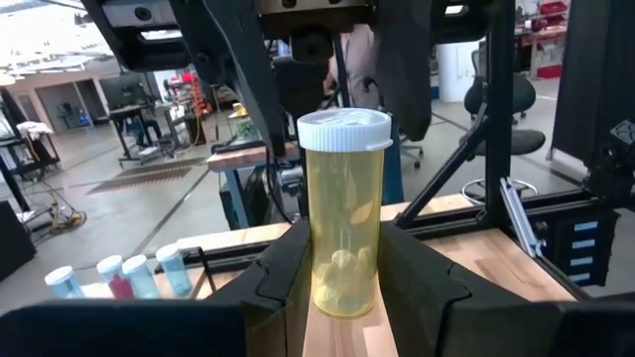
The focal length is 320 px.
Can you estimate how far the spot at pixel <386, 321> is from the spot at pixel <166, 102>?
a) 9.35 m
b) 5.65 m
b
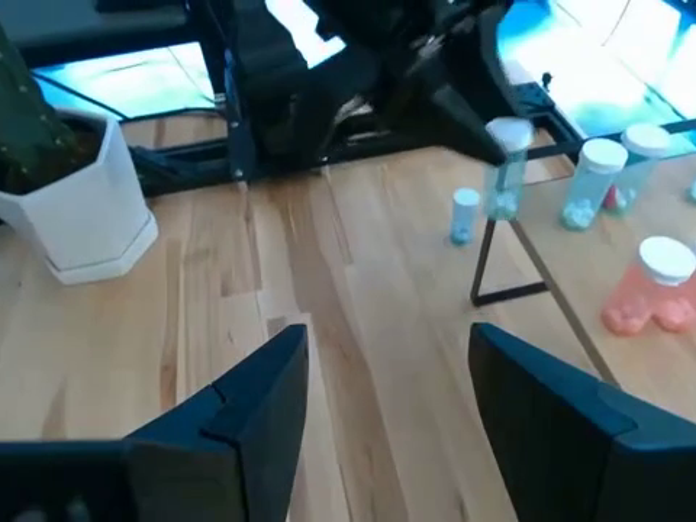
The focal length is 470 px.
Can you estimate how far the spot at pixel <395, 251> is from the spot at pixel <563, 196>?
a) 0.65 m
b) 0.20 m
c) 0.36 m
b
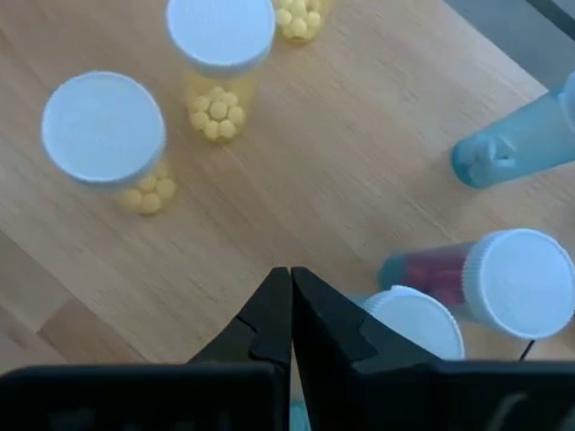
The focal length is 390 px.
Can you estimate how far the spot at pixel <14, 266> is from the spot at pixel <207, 290>?
a) 0.60 m
b) 0.20 m
c) 0.35 m
d) 0.12 m
b
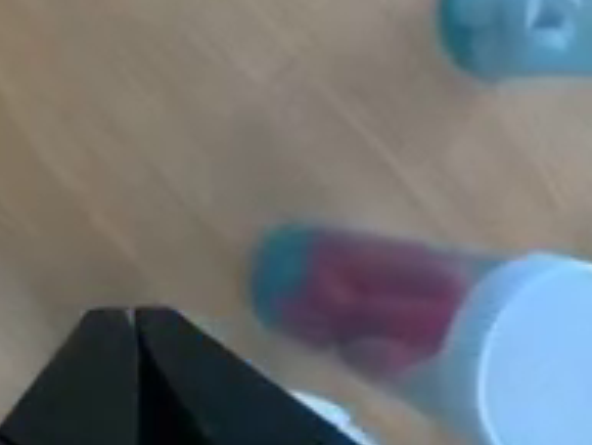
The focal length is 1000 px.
Can you estimate how far the spot at pixel <526, 305> is from the spot at pixel <167, 99>?
a) 0.07 m
b) 0.03 m
a
